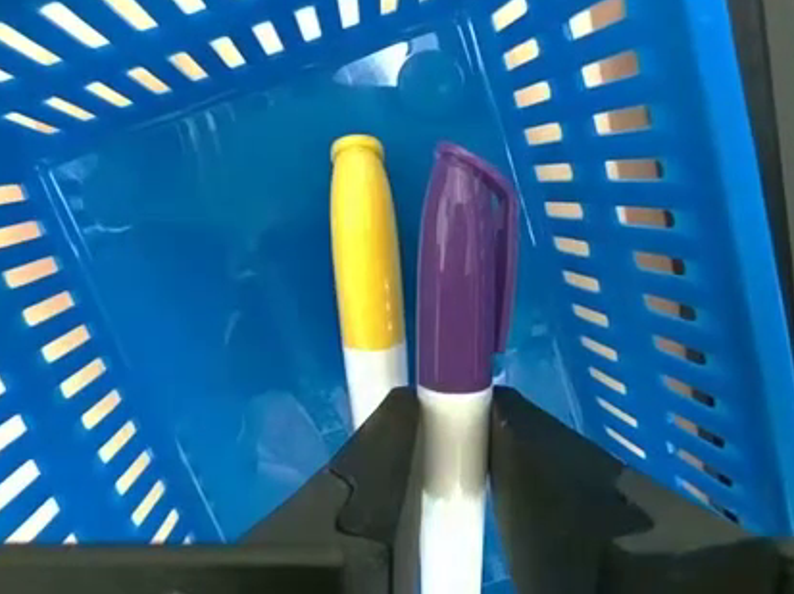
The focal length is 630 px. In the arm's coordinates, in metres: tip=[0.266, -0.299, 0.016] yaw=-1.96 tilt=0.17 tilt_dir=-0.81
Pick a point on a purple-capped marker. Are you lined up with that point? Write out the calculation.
Purple-capped marker: at (458, 279)
Spot straight below the gripper: (452, 407)
Offset right in the picture ≈ 0.000 m
Offset up in the picture ≈ 0.024 m
Picture right, in the arm's axes = (cos(yaw), sin(yaw)) = (cos(-1.96), sin(-1.96)) = (-0.379, -0.925)
Picture up, in the arm's axes = (-sin(yaw), cos(yaw)) = (0.925, -0.379)
Move = offset right × picture right + offset up × picture up = 0.000 × (-0.379, -0.925) + 0.024 × (0.925, -0.379) = (0.022, -0.009) m
New position = tip + move = (0.266, -0.299) + (0.022, -0.009) = (0.288, -0.308) m
Distance to move = √(0.022² + (-0.009)²) = 0.024 m
Lined up (within 0.02 m)? 0.024 ≥ 0.02, so no
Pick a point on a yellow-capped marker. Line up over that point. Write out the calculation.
Yellow-capped marker: at (366, 241)
Spot straight below the gripper: (452, 407)
Offset right in the picture ≈ -0.014 m
Offset up in the picture ≈ 0.028 m
Picture right, in the arm's axes = (cos(yaw), sin(yaw)) = (cos(-1.96), sin(-1.96)) = (-0.379, -0.925)
Picture up, in the arm's axes = (-sin(yaw), cos(yaw)) = (0.925, -0.379)
Move = offset right × picture right + offset up × picture up = -0.014 × (-0.379, -0.925) + 0.028 × (0.925, -0.379) = (0.031, 0.002) m
New position = tip + move = (0.266, -0.299) + (0.031, 0.002) = (0.297, -0.297) m
Distance to move = √(0.031² + 0.002²) = 0.031 m
Already lined up (within 0.02 m)? 0.031 ≥ 0.02, so no
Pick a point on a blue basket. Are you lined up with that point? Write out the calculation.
Blue basket: at (6, 202)
Spot straight below the gripper: (452, 407)
Offset right in the picture ≈ -0.077 m
Offset up in the picture ≈ 0.035 m
Picture right, in the arm's axes = (cos(yaw), sin(yaw)) = (cos(-1.96), sin(-1.96)) = (-0.379, -0.925)
Picture up, in the arm's axes = (-sin(yaw), cos(yaw)) = (0.925, -0.379)
Move = offset right × picture right + offset up × picture up = -0.077 × (-0.379, -0.925) + 0.035 × (0.925, -0.379) = (0.062, 0.058) m
New position = tip + move = (0.266, -0.299) + (0.062, 0.058) = (0.328, -0.241) m
Distance to move = √(0.062² + 0.058²) = 0.085 m
Lined up (within 0.02 m)? 0.085 ≥ 0.02, so no
